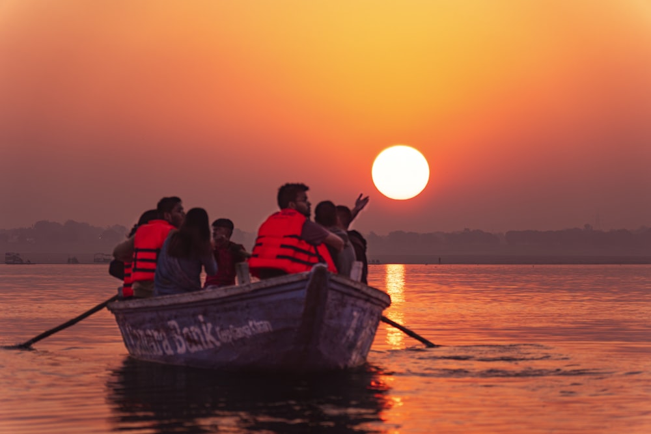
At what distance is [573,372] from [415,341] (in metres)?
6.74

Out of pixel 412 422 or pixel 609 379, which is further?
pixel 609 379

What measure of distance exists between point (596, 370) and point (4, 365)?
938 cm

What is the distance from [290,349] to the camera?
1400cm

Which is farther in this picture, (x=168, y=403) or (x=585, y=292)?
(x=585, y=292)

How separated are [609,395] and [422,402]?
2497 millimetres

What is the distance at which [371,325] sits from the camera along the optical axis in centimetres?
1590

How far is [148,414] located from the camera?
1173 centimetres

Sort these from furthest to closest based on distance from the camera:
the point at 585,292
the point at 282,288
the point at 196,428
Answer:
the point at 585,292 > the point at 282,288 > the point at 196,428

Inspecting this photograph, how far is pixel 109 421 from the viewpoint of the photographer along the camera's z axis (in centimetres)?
1120

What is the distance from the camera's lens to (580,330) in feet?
87.1

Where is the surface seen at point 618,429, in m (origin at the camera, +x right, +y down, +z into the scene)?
(3.01, 2.19, 10.80)

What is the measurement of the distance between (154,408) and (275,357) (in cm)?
236

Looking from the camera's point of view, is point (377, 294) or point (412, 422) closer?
point (412, 422)

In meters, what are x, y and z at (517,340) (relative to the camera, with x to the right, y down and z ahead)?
(4.21, 2.70, 22.94)

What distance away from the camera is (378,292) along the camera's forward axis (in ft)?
51.0

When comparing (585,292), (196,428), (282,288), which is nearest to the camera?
(196,428)

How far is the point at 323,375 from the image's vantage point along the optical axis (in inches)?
575

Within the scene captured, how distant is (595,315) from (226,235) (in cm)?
1955

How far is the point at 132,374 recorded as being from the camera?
1539 cm

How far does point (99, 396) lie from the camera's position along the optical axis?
1312cm

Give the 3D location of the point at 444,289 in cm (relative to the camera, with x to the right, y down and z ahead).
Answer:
(706, 429, 6234)

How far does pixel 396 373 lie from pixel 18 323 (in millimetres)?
15242
